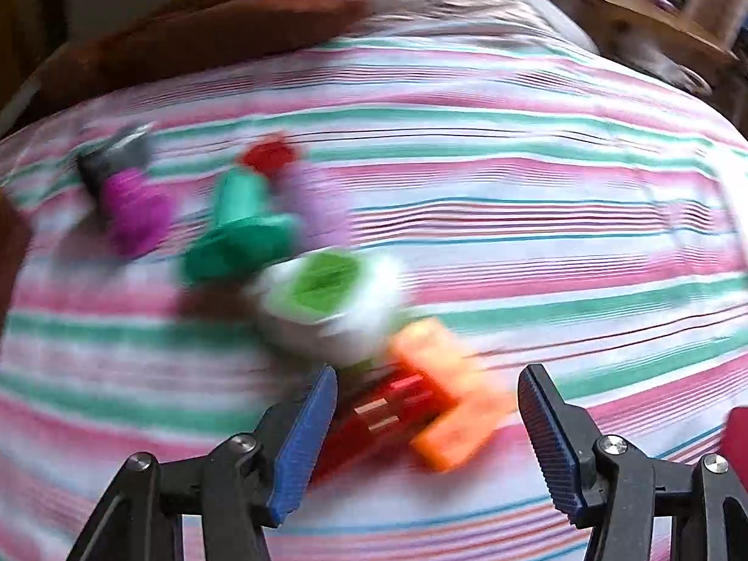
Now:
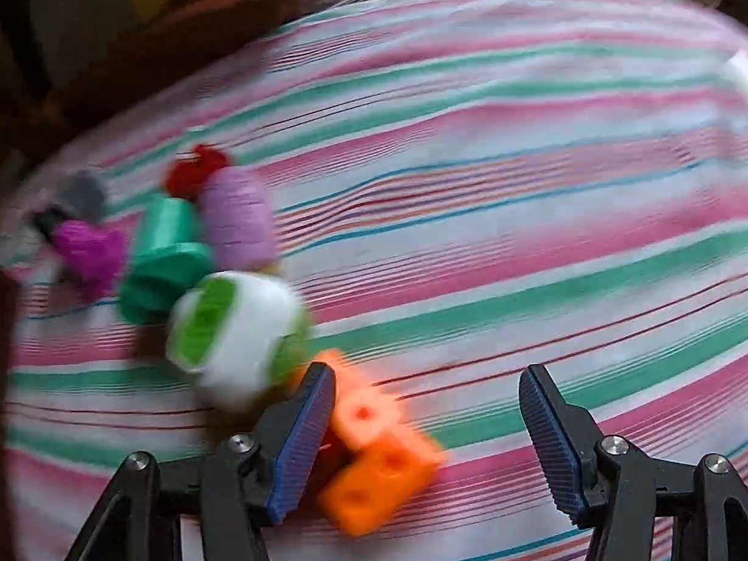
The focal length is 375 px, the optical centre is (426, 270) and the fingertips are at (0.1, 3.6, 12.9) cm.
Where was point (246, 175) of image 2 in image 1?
[317, 171]
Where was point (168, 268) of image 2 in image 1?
[252, 238]
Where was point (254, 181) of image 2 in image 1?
[326, 179]
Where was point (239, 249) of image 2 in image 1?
[317, 235]
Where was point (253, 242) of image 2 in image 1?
[330, 232]
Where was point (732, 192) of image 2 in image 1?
[702, 253]
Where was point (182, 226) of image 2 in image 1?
[260, 204]
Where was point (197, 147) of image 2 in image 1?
[274, 136]
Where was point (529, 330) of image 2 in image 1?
[551, 332]
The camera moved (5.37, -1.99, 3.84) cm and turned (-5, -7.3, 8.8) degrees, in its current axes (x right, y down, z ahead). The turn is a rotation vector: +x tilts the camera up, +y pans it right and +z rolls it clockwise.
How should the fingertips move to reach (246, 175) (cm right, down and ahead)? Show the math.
In image 1: (317, 171)
Lens distortion: too large to triangulate
Depth: about 17.9 cm
Right of the camera: about -9.6 cm
Down from the camera: about -5.1 cm
Offset = (right, down, depth) - fingertips = (-9.6, -5.1, 17.9) - (0.1, 3.6, 12.9) = (-9.7, -8.7, 5.0) cm
Between the fingers? no
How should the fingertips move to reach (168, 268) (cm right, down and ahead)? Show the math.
In image 1: (252, 238)
Lens distortion: too large to triangulate
Depth: about 14.4 cm
Right of the camera: about -12.0 cm
Down from the camera: about -0.1 cm
Offset = (right, down, depth) - fingertips = (-12.0, -0.1, 14.4) - (0.1, 3.6, 12.9) = (-12.1, -3.7, 1.5) cm
Between the fingers? no
